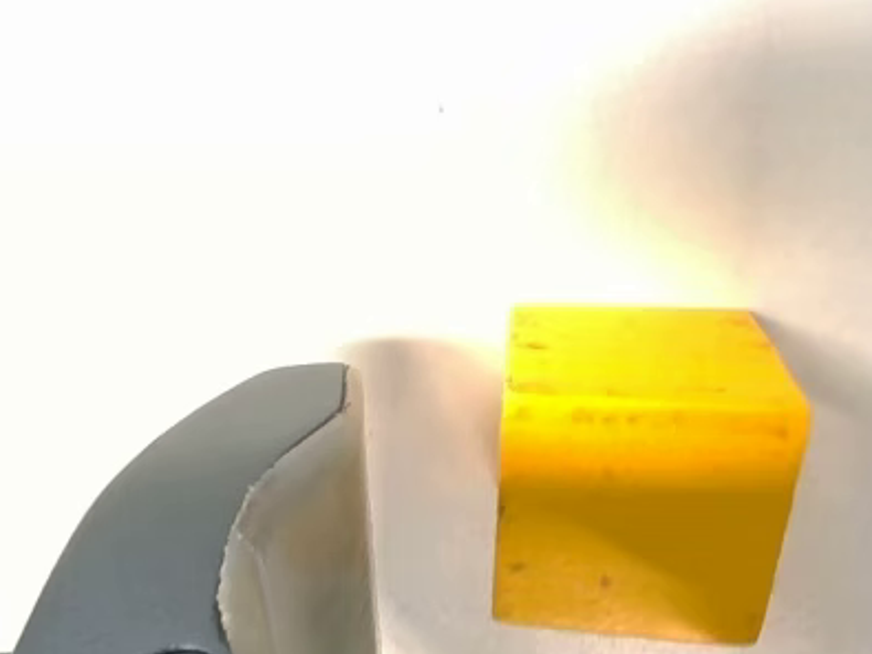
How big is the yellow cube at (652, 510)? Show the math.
Actual size ≈ 5.4 cm
Edges: (647, 636), (661, 307)
Apparent size = sqrt((661 - 647)^2 + (636 - 307)^2) = 329 px
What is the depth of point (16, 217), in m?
0.162
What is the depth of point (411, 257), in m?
0.152
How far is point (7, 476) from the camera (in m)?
0.191
